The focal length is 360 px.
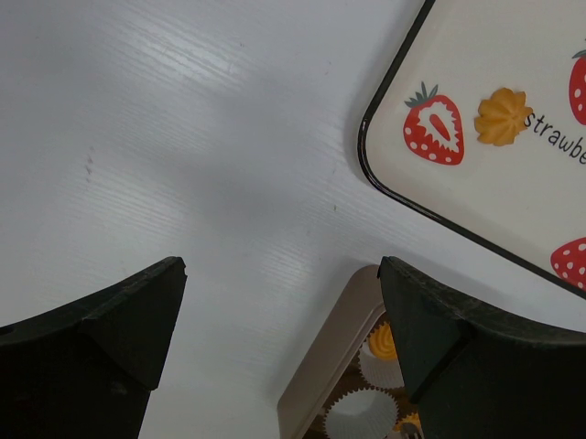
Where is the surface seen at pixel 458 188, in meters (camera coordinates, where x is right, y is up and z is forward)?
(0.132, 0.029, 0.290)

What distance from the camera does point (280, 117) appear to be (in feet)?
0.837

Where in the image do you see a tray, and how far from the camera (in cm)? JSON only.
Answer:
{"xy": [477, 211], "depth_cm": 29.9}

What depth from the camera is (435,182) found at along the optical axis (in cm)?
28.5

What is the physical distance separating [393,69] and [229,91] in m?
0.113

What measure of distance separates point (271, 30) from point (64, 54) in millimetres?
132

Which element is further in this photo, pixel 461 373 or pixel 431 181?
pixel 431 181

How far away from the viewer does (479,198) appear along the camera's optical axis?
0.970 feet

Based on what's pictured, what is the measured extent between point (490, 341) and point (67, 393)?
85 mm

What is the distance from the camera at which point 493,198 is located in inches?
11.70

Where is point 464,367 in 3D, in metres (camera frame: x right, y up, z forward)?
(0.037, -0.032, 0.079)

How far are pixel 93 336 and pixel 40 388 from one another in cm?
1.7

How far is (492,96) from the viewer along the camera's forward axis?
0.880ft

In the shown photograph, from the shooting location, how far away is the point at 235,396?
13.03 inches

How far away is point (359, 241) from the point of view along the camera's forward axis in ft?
0.973

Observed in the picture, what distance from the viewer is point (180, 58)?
23.4 cm

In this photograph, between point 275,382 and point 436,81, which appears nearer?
point 436,81
